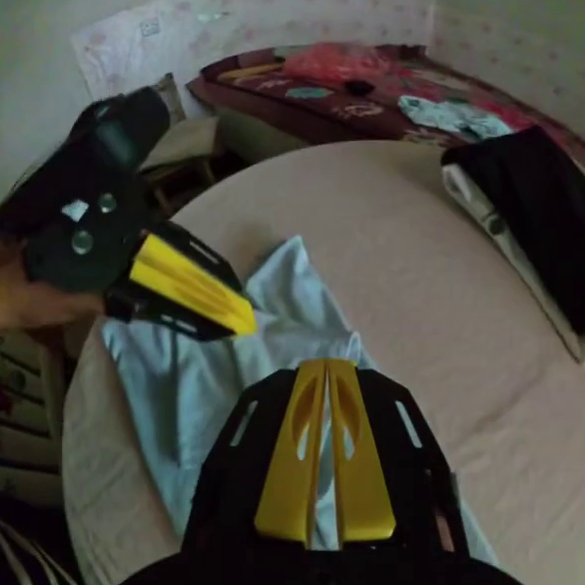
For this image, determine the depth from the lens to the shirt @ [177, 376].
Looking through the camera, the shirt @ [177, 376] is about 0.237 metres away.
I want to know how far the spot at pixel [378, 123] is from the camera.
Looking through the camera, the spot at pixel [378, 123] is about 0.698 metres away.
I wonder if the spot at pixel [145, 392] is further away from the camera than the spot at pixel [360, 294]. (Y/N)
N.
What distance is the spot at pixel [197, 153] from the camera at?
The range from the camera to the spot at pixel [197, 153] is 1.193 metres.
